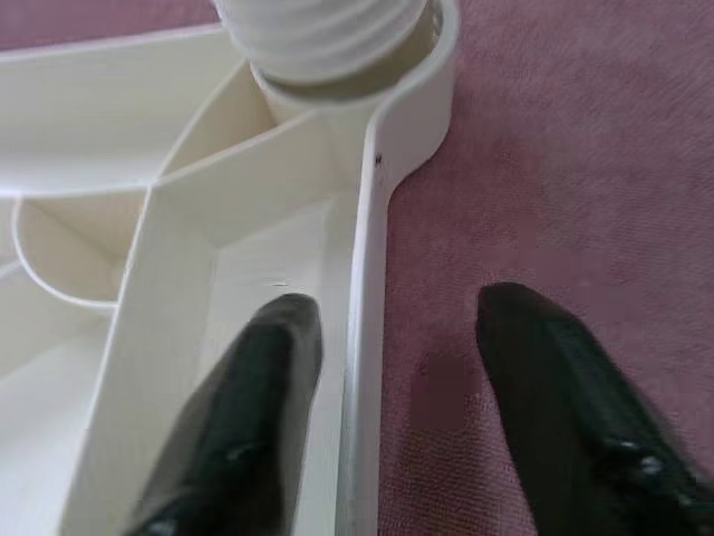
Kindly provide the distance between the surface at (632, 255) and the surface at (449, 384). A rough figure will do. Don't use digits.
sixty-four millimetres
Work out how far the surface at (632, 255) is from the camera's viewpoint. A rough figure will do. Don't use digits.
one hundred thirty millimetres
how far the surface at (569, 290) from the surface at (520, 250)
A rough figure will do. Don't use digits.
eighteen millimetres
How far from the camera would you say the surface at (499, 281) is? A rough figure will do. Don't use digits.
one hundred thirty-four millimetres
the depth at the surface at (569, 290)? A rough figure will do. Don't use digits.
one hundred twenty-nine millimetres
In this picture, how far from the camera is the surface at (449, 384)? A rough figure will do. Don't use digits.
one hundred twenty-three millimetres
